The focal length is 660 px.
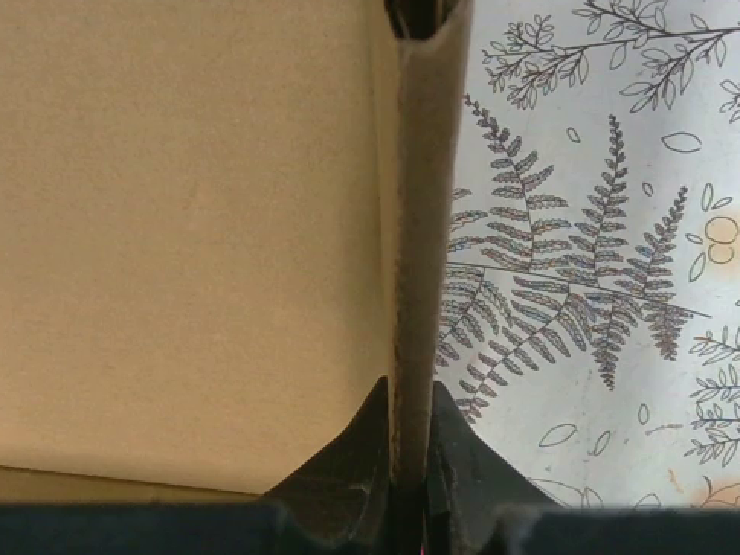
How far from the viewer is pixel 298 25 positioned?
0.130m

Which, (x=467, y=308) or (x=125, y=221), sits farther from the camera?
(x=467, y=308)

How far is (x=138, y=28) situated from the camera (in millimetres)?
136

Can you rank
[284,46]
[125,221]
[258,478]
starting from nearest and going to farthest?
[284,46] → [125,221] → [258,478]

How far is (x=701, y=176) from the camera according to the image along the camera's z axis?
0.588ft

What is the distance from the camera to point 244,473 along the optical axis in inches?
8.13

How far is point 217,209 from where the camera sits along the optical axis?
0.505ft

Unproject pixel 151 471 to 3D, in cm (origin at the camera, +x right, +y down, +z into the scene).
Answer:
(-7.0, 6.2, 21.3)

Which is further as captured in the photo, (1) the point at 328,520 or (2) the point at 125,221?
(2) the point at 125,221

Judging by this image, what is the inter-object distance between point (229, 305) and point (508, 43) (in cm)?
10.6

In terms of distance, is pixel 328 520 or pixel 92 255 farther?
pixel 92 255

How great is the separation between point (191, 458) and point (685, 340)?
153 millimetres

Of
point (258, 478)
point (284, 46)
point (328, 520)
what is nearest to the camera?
point (328, 520)

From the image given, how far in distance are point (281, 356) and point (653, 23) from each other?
13.5cm

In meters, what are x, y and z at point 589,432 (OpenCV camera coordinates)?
(0.067, 0.047, 0.194)

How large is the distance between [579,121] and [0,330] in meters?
0.172

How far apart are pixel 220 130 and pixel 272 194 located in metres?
0.017

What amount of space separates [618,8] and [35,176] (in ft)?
0.508

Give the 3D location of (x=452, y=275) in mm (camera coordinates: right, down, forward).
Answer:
(25, -1, 199)

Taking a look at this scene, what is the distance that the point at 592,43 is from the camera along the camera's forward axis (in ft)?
0.599

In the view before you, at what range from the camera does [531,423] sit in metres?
0.198

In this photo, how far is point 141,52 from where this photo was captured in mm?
138

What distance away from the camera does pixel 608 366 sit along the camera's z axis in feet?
0.626
